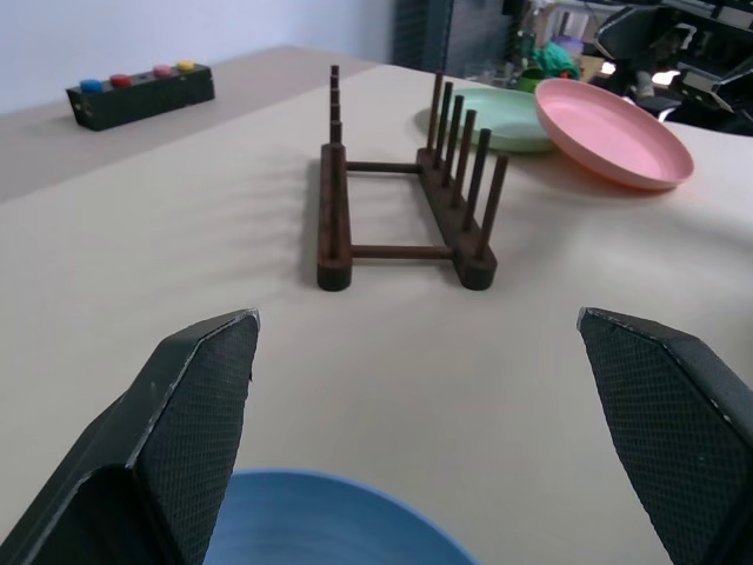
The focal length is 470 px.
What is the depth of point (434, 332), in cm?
27.9
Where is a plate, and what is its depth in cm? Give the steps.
Position in the image: (605, 132)
Edge pixels: (535, 95), (687, 178)
Span in the image = √((687 − 535)² + (178 − 95)²) = 173 px
Physical span ≈ 18.5 cm
Distance = focal length × physical span / span in the image = 470 × 18.5 / 173 = 50.3 cm
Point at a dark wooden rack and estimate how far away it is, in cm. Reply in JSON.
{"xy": [466, 238], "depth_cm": 34.4}
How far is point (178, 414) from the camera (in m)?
0.065
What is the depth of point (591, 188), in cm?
47.5
